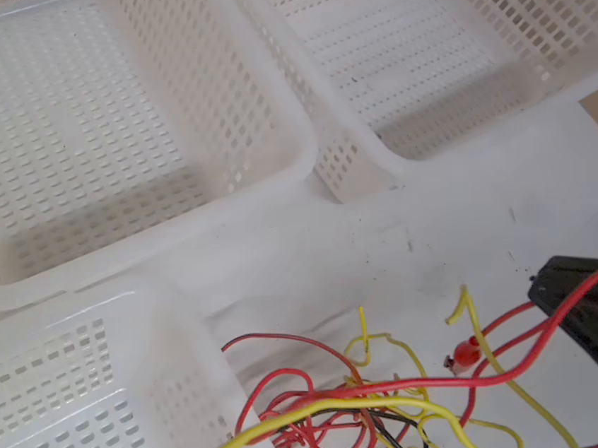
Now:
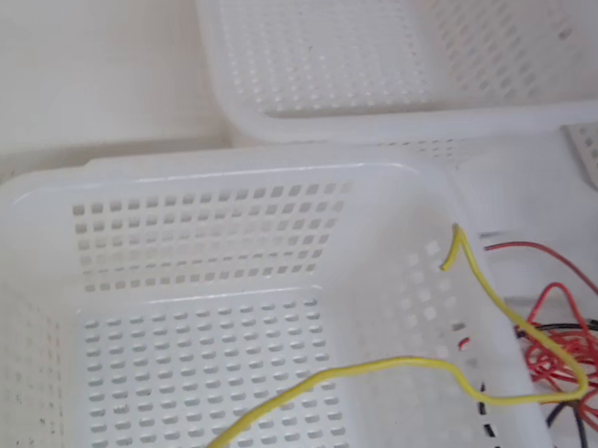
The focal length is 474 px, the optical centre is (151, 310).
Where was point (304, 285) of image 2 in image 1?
[110, 391]
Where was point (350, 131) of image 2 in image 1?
[82, 273]
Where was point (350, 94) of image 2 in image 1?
[112, 181]
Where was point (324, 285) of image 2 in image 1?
[128, 385]
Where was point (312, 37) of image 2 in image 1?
[63, 134]
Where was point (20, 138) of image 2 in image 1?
out of view
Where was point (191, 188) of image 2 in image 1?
out of view
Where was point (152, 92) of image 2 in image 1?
out of view
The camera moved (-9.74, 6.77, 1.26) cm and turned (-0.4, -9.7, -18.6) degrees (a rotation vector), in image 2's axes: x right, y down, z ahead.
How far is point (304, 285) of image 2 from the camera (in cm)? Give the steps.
Match in image 1: (110, 391)
Lens distortion: small
Without the rotation = (110, 391) rotated by (0.4, 9.7, 18.6) degrees = (166, 383)
Shift in x = 166 - 304 = -138 px
Pixels from centre = 166 - 151 = 15 px
Depth = (focal length * move right - pixels from centre * move ahead) / shift = (474 * (-9.74) - 15 * 1.26) / (-138) = (-4616.76 - 18.9) / (-138) = -4635.66 / (-138) = 33.6 cm
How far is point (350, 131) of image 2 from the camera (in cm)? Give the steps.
Match in image 1: (82, 273)
Lens distortion: small, but non-square pixels can throw off triangulation
Depth by eye: about 26.6 cm
